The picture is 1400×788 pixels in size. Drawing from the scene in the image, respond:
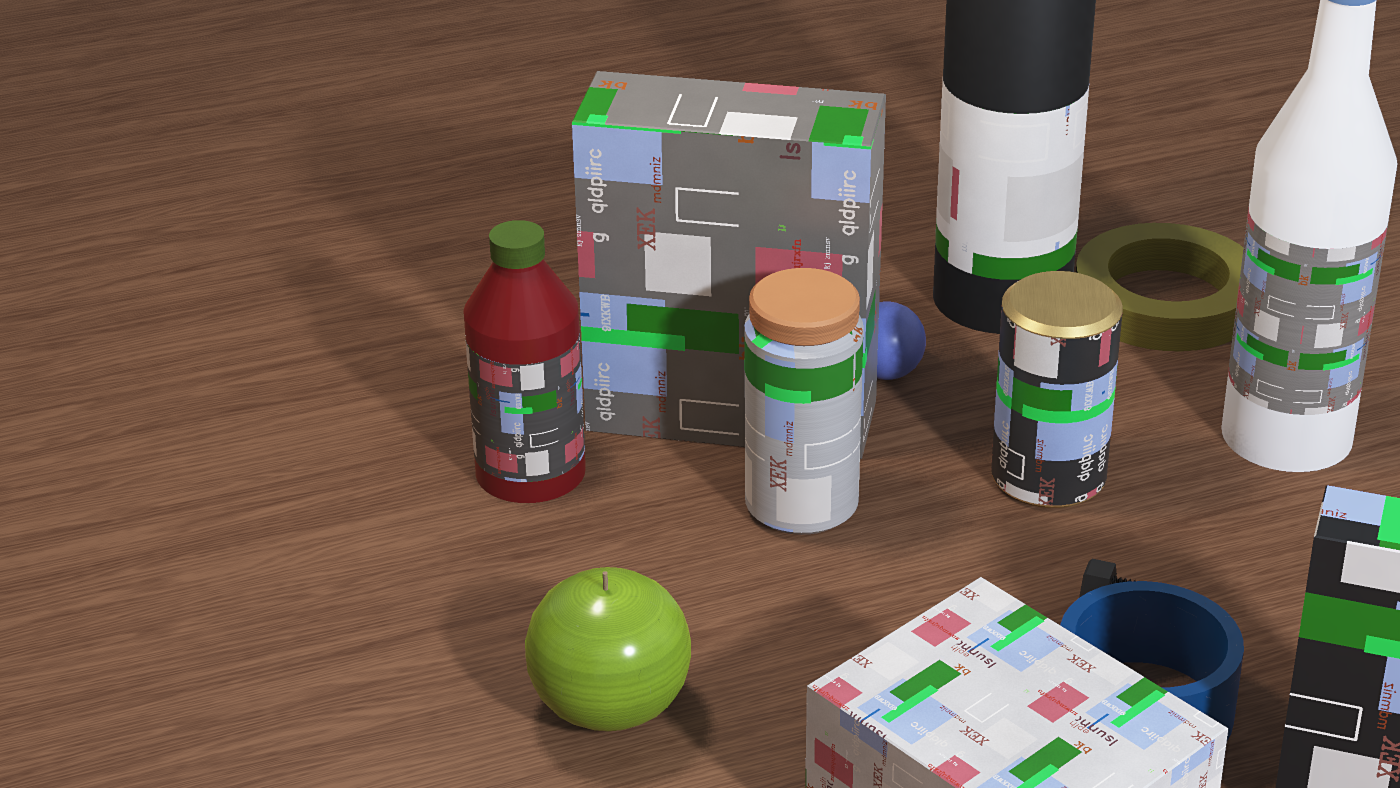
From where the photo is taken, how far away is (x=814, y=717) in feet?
3.959

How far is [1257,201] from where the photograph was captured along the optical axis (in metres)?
1.431

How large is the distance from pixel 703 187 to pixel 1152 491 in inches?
12.29

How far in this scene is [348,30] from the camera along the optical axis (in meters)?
1.985

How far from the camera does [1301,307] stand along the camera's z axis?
1438mm

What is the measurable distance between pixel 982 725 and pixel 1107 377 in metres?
0.316

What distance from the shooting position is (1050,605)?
1.401 meters

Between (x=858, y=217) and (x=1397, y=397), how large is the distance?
14.66 inches

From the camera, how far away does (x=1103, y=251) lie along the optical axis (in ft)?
5.438

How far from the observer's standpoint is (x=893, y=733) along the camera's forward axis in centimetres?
117.2

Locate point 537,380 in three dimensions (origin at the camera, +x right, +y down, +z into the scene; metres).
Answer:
(-0.090, -0.007, 1.437)

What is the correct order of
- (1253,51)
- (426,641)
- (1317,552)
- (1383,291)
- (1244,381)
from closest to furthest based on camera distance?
(1317,552)
(426,641)
(1244,381)
(1383,291)
(1253,51)

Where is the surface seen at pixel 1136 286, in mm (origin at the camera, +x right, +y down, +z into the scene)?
(280, -69, 1668)

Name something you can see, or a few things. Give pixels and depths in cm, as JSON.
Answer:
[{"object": "box", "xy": [709, 234], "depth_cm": 144.8}, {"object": "can", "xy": [1055, 388], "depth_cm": 142.3}]

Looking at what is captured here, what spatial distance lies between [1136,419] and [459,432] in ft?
1.319

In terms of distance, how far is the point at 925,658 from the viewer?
47.83 inches

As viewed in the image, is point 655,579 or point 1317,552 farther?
point 655,579

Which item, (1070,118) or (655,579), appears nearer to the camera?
(655,579)
